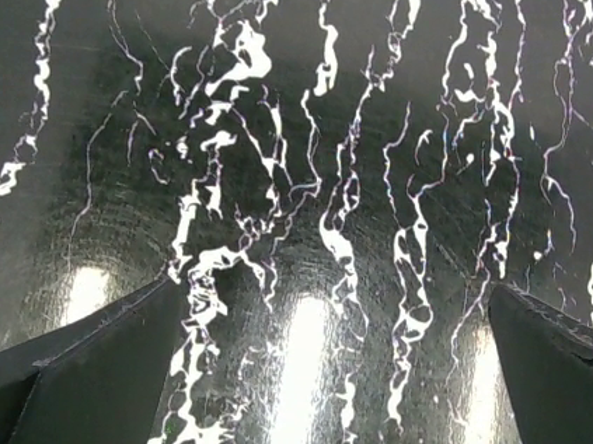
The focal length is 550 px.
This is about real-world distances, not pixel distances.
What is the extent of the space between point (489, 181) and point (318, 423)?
0.697ft

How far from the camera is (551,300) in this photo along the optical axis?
1.308 ft

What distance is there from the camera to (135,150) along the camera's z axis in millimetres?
352

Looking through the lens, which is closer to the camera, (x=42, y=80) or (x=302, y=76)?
(x=42, y=80)

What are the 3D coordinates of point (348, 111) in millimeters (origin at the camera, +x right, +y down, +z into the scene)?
(37, -78, 383)

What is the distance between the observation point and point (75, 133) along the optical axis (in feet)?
1.137

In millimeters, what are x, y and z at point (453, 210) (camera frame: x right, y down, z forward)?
(115, -8, 390)

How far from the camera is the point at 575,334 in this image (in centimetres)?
10.1

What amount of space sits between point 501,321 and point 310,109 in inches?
10.35

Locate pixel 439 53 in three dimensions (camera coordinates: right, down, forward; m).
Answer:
(0.107, -0.126, 0.402)

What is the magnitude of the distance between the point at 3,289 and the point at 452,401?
296 mm

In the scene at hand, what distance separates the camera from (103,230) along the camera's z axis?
1.127 feet

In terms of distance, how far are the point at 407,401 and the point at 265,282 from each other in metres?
0.128

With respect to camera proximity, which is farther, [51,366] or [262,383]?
[262,383]

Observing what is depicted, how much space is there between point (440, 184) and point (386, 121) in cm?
6.1

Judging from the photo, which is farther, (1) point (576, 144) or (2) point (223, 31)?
(1) point (576, 144)

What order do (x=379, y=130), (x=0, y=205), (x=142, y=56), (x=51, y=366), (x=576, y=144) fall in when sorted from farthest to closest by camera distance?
(x=576, y=144), (x=379, y=130), (x=142, y=56), (x=0, y=205), (x=51, y=366)

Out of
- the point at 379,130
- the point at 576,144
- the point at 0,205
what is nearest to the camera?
the point at 0,205

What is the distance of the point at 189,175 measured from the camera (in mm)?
357

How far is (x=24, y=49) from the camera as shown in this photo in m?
0.346

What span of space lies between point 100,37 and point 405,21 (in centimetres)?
21.2

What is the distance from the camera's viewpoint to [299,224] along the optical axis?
0.368 metres

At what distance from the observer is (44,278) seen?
335 mm
